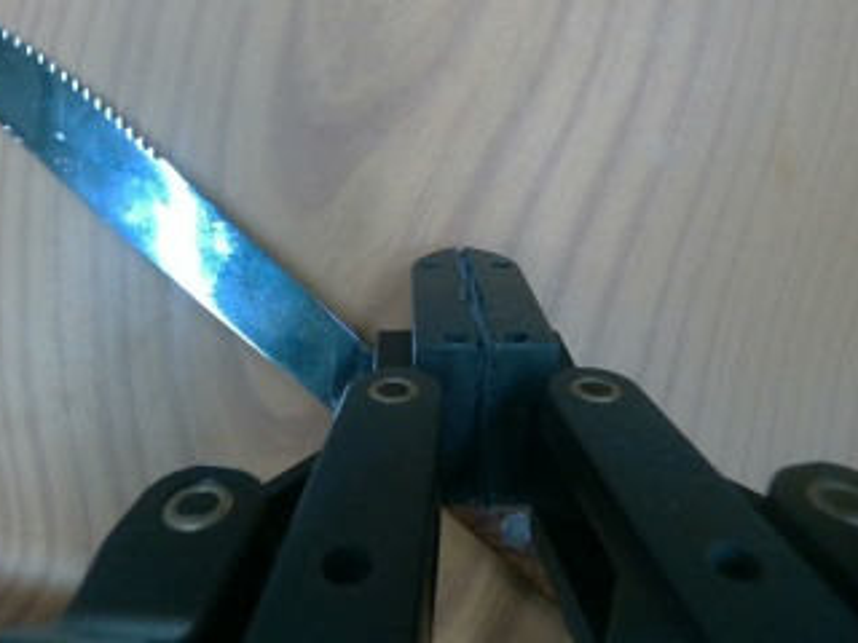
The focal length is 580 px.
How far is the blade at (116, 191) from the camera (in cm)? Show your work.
True size ≈ 1.5 cm
Edge pixels: (97, 213), (151, 153)
Size in pixels = √((151 - 97)² + (213 - 153)²) = 81 px
Distance = focal length · true size / size in pixels = 580 · 1.5 / 81 = 10.7 cm
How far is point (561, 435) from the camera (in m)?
0.070
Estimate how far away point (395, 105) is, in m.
0.107
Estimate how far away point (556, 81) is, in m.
0.108
